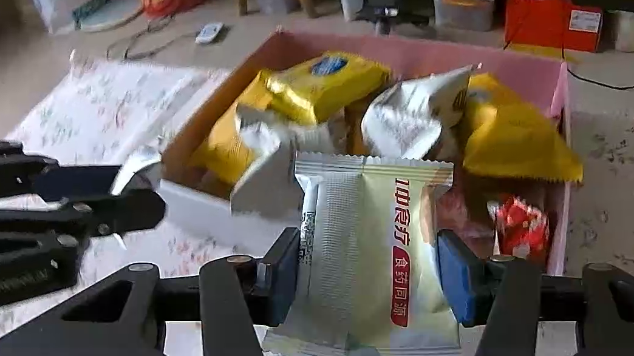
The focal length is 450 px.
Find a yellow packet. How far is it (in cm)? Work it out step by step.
Pixel: (317, 87)
Edge pixels: (272, 107), (381, 65)
Size in the image = sqrt((381 - 272)**2 + (107 - 65)**2) = 117 px
Real size ~ 8.1 cm
Distance from the camera = focal length * real size / size in the image = 450 * 8.1 / 117 = 31.2 cm
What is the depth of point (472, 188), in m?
0.26
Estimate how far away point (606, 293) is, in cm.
7.5
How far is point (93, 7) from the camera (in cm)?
144.1
